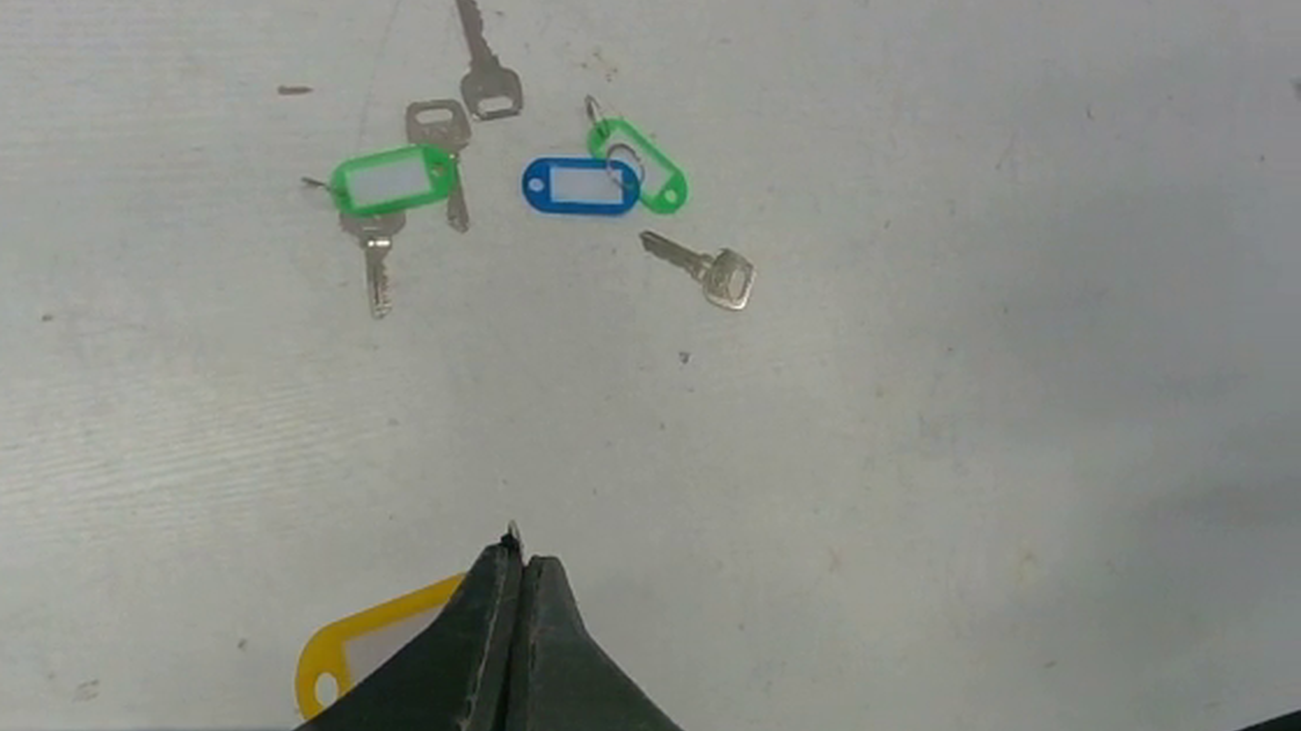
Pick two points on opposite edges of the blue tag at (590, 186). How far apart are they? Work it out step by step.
Actual size ≈ 4.8 cm
Edge pixels: (522, 186), (638, 186)
Size in the image = 638 - 522 = 116 px
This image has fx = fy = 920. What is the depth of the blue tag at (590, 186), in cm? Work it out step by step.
Distance from the camera = focal length · actual size / size in the image = 920 · 4.8 / 116 = 38.1 cm
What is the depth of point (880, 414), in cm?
40.2
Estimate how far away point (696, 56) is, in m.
0.39
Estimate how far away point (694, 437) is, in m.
0.38
